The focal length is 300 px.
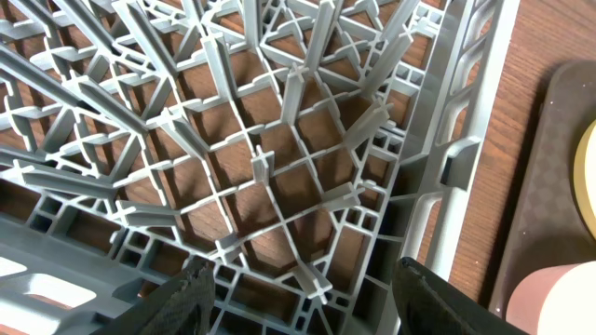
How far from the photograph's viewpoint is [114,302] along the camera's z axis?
16.3 centimetres

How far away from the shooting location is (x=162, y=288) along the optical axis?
2.98 inches

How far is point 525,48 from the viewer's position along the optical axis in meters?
0.305

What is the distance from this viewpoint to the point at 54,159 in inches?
8.69

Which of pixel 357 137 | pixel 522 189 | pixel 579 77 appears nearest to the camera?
pixel 357 137

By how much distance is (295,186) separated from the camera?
25.0 cm

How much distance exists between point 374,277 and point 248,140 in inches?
5.60

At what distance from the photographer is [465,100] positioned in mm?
199

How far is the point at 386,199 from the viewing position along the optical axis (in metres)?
0.242

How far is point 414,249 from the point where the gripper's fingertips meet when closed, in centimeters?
12.1

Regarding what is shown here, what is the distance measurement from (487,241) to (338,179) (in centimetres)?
14.2

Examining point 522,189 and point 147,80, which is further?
point 522,189

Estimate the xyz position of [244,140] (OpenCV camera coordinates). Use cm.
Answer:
(-4.7, -2.2, 25.3)

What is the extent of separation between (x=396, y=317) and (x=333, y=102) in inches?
6.28

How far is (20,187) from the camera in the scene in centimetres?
22.8

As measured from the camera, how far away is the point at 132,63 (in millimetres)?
239

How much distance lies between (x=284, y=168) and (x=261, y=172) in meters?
0.051

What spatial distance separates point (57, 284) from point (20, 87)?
17.4cm

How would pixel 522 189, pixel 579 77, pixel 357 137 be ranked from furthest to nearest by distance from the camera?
pixel 579 77, pixel 522 189, pixel 357 137

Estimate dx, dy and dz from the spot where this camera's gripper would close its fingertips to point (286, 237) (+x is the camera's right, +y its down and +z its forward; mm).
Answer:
(-11, 23, 148)

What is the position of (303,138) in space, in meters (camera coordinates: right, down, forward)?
(0.002, -0.025, 0.258)

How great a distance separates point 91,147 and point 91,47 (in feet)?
0.269

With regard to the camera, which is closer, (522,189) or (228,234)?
(228,234)

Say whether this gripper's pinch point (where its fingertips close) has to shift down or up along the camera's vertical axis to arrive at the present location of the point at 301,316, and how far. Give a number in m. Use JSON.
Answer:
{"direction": "down", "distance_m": 0.077}

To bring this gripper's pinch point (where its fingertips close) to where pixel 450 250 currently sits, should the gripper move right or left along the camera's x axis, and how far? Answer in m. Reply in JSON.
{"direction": "right", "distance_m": 0.078}

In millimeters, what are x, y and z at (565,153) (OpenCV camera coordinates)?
(251, -14, 283)

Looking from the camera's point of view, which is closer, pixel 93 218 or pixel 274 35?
pixel 93 218
